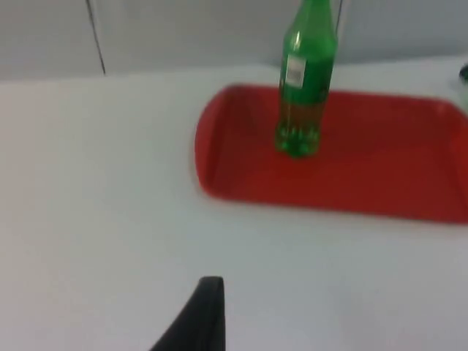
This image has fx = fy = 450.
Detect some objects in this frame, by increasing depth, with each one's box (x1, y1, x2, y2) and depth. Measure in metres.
- green bottle: [276, 0, 338, 157]; 0.488 m
- red tray: [195, 86, 468, 223]; 0.608 m

